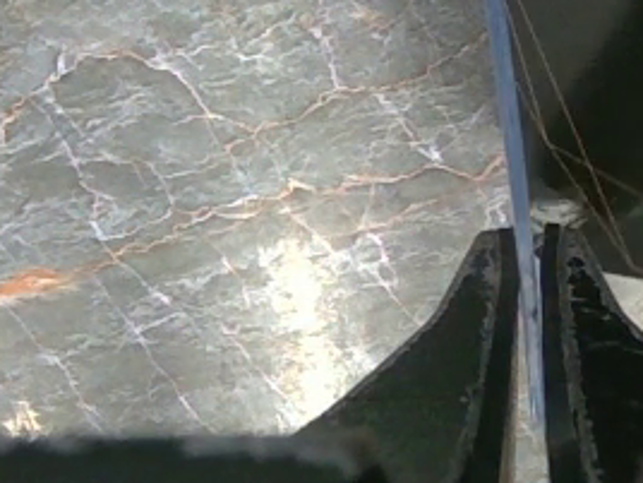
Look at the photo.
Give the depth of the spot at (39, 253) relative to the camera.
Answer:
around 21.0 centimetres
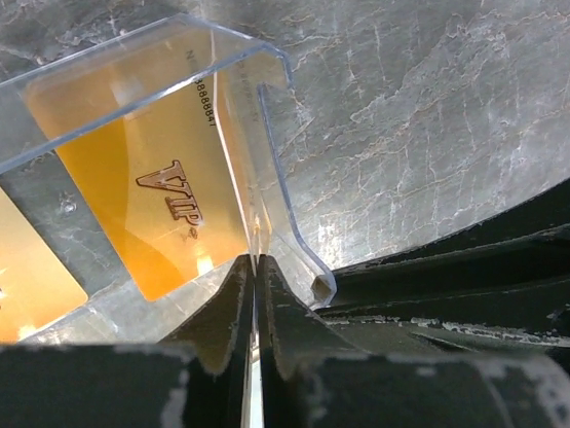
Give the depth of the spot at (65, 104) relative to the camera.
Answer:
around 11.9 centimetres
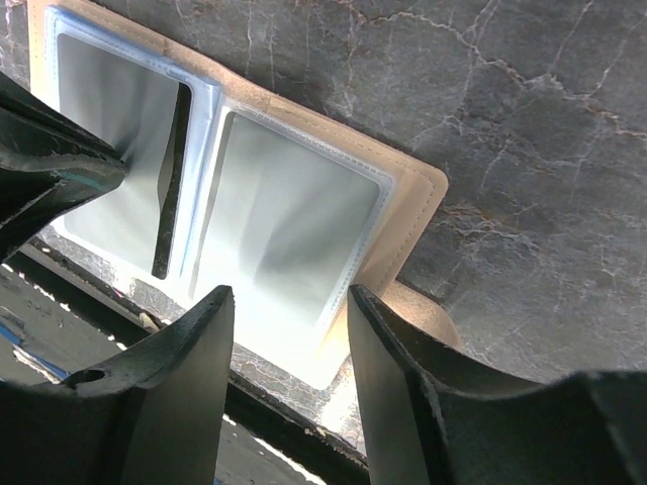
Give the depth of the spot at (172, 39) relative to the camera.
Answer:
around 14.0 centimetres
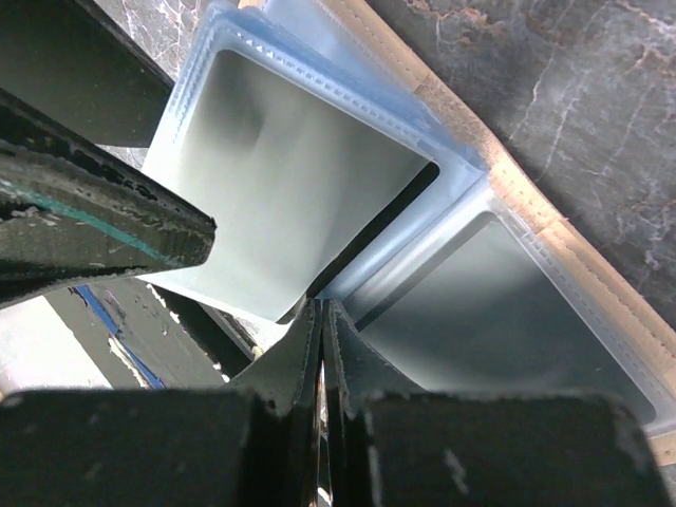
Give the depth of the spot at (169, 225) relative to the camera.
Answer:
around 8.5 centimetres
